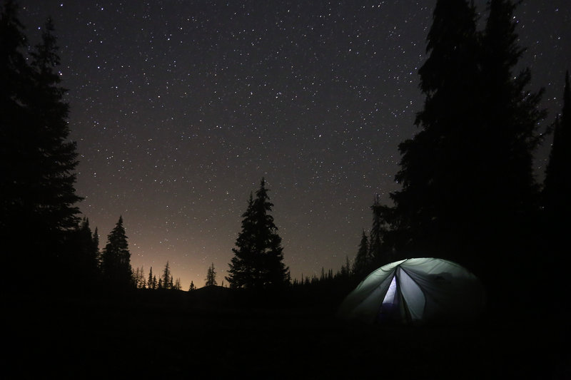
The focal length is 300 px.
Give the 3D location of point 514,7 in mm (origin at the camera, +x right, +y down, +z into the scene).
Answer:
(10221, -8164, 13258)

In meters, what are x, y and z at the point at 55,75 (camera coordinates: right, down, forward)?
(-13.50, -6.74, 17.41)

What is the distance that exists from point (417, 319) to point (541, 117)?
38.9ft

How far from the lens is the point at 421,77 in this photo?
1284 centimetres

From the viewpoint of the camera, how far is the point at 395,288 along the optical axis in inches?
340

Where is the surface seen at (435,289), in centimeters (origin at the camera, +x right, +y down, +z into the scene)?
(415, 274, 819)

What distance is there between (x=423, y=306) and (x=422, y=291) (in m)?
0.42

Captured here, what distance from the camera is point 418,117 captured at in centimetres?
1267

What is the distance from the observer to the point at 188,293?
103 ft

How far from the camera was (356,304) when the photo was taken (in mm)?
9000

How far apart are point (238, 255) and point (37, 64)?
1848 centimetres

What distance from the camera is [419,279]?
845 centimetres

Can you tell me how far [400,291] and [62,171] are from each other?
2007 centimetres

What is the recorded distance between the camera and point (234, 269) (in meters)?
25.5

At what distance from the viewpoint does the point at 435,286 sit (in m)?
8.22

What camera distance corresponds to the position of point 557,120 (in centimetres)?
2897
